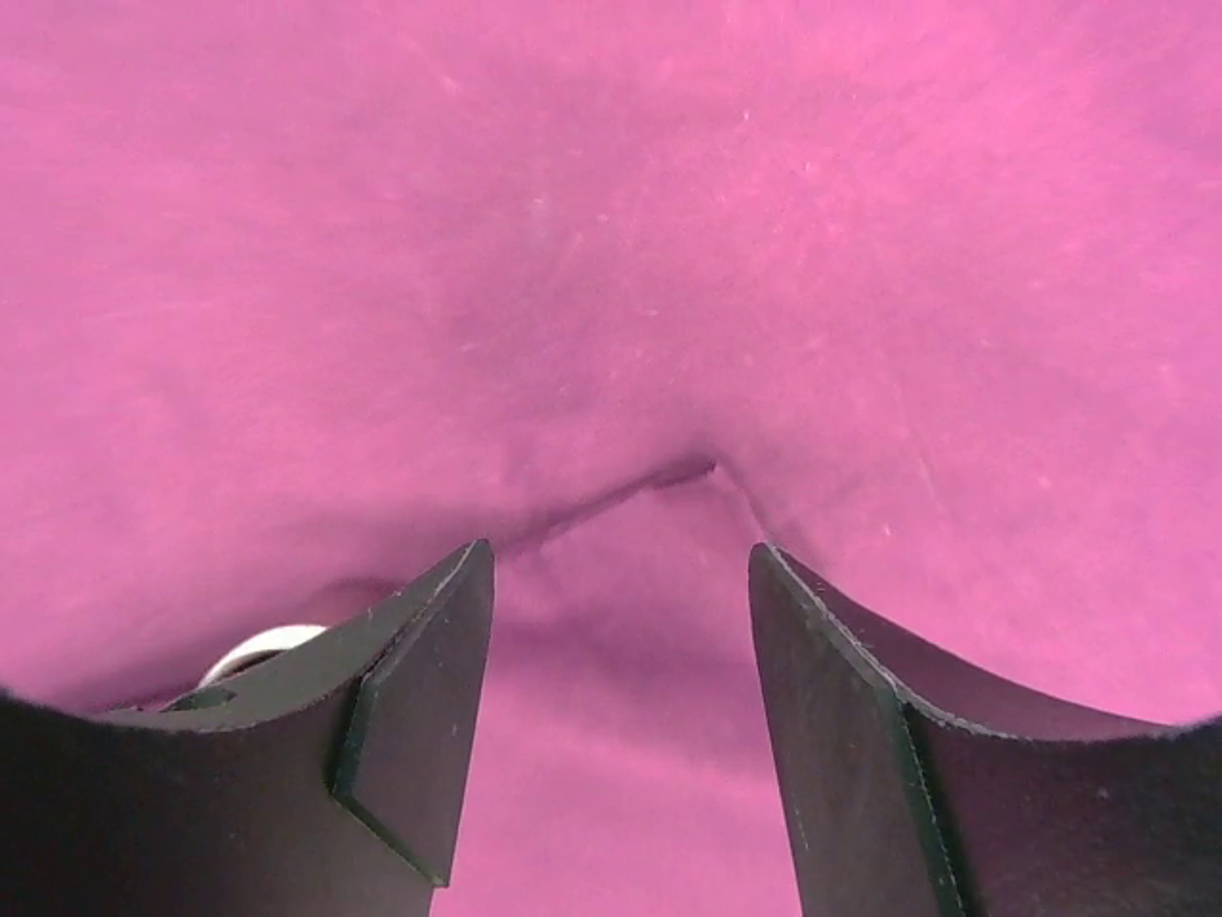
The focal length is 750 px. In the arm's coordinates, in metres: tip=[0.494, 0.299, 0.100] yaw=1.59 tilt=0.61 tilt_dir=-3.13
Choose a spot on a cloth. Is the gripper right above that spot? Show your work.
Cloth: pixel (611, 249)
Where the gripper would land: (620, 458)
Gap right in the image ~ -0.003 m
Gap up in the image ~ 0.062 m
Image right, in the arm's axes = (cos(yaw), sin(yaw)) = (cos(1.59), sin(1.59)) = (-0.019, 1.000)
Image up, in the arm's axes = (-sin(yaw), cos(yaw)) = (-1.000, -0.019)
Move = gap right * image right + gap up * image up = -0.003 * (-0.019, 1.000) + 0.062 * (-1.000, -0.019) = (-0.062, -0.004) m
Goal = tip + move = (0.494, 0.299) + (-0.062, -0.004) = (0.432, 0.295) m
Distance to move = sqrt((-0.062)**2 + (-0.004)**2) = 0.062 m
Lined up (within 0.02 m)? 0.062 >= 0.02, so no
